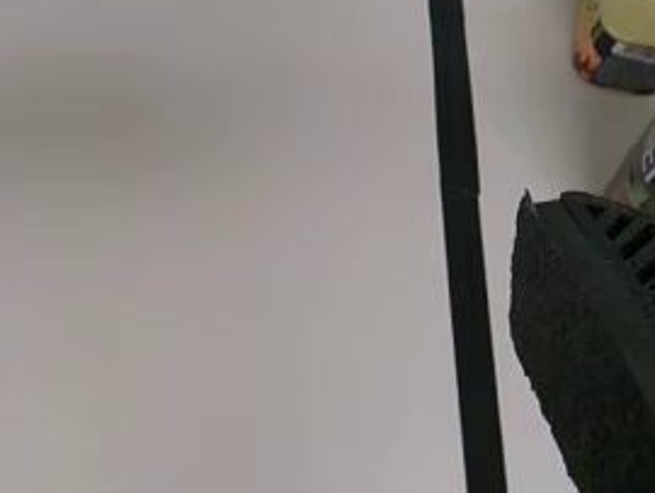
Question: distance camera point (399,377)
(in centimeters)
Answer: 44.6 centimeters

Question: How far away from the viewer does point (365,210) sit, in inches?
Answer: 18.5 inches

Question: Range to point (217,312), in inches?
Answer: 17.6 inches

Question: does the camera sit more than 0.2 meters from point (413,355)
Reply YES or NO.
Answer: YES

